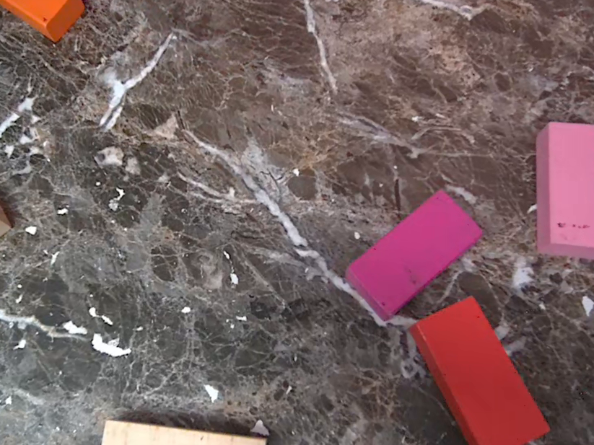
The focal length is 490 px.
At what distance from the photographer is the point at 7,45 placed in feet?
0.97

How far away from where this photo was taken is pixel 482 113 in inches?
11.15

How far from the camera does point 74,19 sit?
300 mm

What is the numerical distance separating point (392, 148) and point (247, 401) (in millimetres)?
146

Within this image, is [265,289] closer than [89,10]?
Yes

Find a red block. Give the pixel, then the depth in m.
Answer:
[477,376], 0.222 m

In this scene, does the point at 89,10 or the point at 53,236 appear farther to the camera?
the point at 89,10

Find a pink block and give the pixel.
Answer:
[576,190]

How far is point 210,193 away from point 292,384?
0.10 metres

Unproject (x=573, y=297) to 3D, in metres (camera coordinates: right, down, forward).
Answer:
(0.129, 0.035, 0.250)

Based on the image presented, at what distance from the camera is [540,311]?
0.25m

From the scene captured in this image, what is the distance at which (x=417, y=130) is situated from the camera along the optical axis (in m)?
0.28

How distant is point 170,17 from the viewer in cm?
30.4

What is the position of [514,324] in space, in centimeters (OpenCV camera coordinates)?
(10.1, 4.7, 24.5)

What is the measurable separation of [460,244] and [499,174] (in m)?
0.05

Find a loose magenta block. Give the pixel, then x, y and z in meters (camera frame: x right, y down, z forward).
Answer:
[413, 253], at (0.054, 0.015, 0.241)

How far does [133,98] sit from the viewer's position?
284mm

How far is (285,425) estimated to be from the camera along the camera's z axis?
22.6cm

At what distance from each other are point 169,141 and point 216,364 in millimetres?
122

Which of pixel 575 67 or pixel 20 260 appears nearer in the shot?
pixel 20 260
